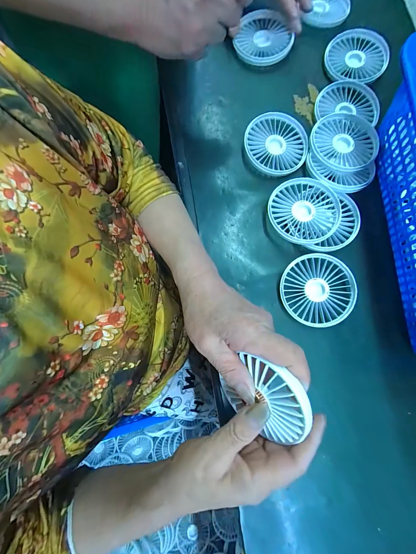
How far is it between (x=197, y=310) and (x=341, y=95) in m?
0.395

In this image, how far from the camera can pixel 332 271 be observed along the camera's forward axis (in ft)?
1.028

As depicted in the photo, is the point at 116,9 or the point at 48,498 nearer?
the point at 116,9

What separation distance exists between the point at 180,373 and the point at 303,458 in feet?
0.997

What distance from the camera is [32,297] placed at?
0.516ft

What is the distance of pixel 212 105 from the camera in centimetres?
37.1

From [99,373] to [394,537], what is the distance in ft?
1.146

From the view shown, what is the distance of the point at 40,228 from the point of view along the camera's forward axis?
0.530 ft

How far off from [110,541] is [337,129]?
540 millimetres

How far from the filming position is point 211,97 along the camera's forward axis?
37.2 centimetres

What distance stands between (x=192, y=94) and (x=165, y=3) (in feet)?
0.488

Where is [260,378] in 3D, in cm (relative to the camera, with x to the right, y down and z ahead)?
(4.2, 8.3, 20.3)

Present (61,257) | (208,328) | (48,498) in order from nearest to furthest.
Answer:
1. (61,257)
2. (208,328)
3. (48,498)

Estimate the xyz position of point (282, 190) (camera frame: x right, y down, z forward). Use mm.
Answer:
(98, -114, 330)

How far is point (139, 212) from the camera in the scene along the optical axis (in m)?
0.271

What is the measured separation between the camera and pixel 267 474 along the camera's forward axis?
19.1 centimetres

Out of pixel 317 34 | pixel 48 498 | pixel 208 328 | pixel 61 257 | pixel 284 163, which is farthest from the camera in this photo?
pixel 317 34

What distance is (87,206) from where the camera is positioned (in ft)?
0.659

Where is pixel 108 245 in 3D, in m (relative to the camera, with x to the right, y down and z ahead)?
(-0.084, -0.027, 0.212)

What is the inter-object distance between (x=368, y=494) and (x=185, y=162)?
0.457 metres

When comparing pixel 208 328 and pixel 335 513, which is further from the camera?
pixel 335 513

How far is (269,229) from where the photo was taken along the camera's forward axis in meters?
0.337

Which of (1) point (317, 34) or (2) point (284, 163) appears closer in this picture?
(2) point (284, 163)
